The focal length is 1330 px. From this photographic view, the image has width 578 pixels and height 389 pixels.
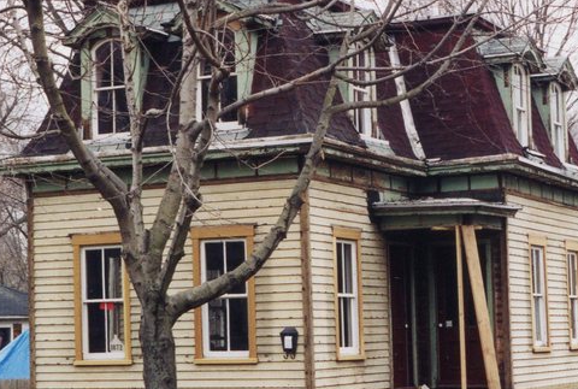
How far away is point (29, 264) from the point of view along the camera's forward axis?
21548 millimetres

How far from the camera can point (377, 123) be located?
2118 cm

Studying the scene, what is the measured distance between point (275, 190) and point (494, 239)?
182 inches

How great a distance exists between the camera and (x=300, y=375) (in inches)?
743

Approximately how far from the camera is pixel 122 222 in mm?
11869

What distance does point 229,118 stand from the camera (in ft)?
64.9

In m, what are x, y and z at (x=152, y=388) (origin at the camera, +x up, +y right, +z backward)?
(-1.68, -1.18, -11.53)

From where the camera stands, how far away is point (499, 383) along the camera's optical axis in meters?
20.3

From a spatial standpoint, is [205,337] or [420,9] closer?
[420,9]

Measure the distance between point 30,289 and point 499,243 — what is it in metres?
7.65

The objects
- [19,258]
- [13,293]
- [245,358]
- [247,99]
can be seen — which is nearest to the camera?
[247,99]

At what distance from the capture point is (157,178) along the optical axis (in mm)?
19982

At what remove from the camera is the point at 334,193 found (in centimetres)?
1979

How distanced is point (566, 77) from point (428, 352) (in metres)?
6.32

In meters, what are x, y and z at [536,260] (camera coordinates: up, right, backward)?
(-1.18, 4.41, -23.56)

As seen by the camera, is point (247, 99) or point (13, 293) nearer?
point (247, 99)

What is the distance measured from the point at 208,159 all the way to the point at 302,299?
2.43m

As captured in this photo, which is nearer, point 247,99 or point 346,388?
point 247,99

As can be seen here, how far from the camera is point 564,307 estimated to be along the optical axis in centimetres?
2456

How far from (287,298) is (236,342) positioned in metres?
1.12

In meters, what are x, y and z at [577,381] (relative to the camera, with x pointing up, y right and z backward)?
(-3.52, 5.44, -24.90)

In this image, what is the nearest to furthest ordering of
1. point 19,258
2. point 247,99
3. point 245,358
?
point 247,99, point 245,358, point 19,258

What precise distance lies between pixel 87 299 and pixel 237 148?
378 cm
